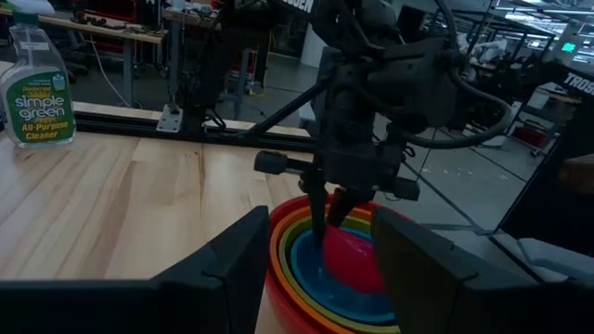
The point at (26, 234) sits 15.6 in from the camera.
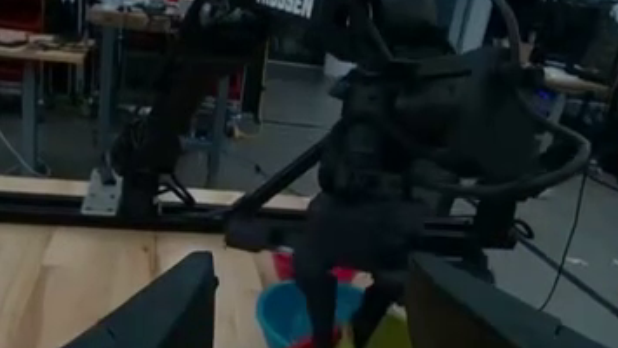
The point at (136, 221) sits 32.4 in from the camera.
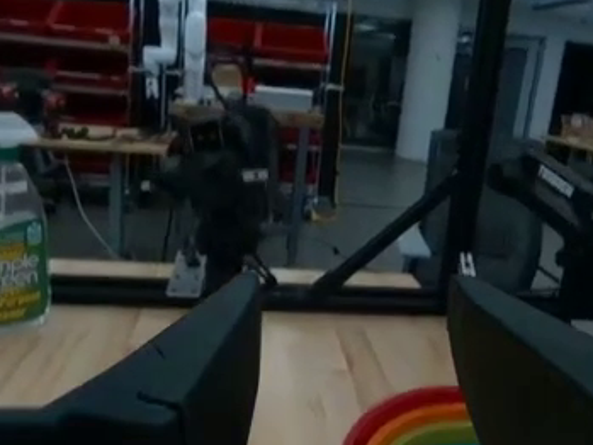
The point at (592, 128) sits 197.5 in from the camera.
